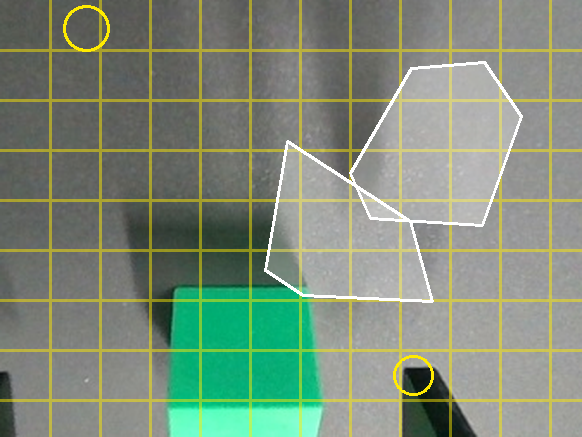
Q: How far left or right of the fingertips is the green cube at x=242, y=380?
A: 0.8 centimetres right.
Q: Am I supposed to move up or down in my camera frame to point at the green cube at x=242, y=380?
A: Up.
